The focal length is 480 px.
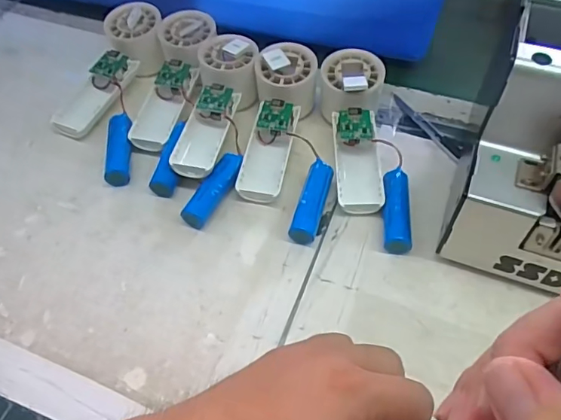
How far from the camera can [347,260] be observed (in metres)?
0.379

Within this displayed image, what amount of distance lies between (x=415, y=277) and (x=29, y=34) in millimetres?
494

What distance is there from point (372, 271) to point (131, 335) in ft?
0.604

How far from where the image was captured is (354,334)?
0.343m

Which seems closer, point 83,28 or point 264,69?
point 264,69

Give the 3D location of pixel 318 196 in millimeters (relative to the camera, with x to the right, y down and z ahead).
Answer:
(31, -11, 393)

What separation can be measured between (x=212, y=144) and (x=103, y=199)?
0.345ft

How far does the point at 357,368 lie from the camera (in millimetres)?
235

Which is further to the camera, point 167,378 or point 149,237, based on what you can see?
point 149,237

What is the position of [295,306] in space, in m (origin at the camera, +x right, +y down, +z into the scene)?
(0.011, 0.071, 0.355)

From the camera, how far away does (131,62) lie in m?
0.483

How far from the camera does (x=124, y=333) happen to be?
0.343 metres

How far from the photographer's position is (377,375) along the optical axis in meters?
0.233

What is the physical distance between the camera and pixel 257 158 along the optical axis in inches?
16.82

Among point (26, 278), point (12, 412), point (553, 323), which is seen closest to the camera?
point (553, 323)

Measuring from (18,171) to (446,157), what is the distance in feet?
1.267

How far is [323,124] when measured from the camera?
1.565 feet

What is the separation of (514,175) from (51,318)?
33.7 cm

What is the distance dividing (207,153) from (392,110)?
0.192 m

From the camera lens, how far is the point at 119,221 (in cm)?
40.2

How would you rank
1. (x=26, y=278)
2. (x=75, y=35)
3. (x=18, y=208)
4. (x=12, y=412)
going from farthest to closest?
(x=75, y=35), (x=18, y=208), (x=26, y=278), (x=12, y=412)

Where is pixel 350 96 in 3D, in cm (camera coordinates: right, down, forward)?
(6.1, -9.9, 42.5)

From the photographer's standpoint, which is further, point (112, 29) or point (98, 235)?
point (112, 29)
